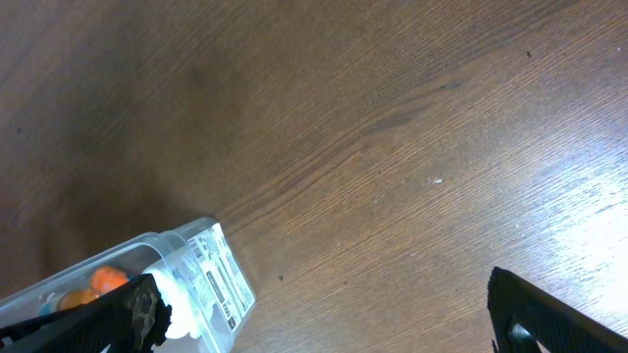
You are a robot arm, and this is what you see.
> What's the depth to the container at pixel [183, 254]?
A: 52.8 centimeters B: 13.2 centimeters C: 26.4 centimeters D: 6.6 centimeters
C
> For the container, what's the left/right correction for the gripper?
A: 10.7 centimeters left B: 10.7 centimeters right
A
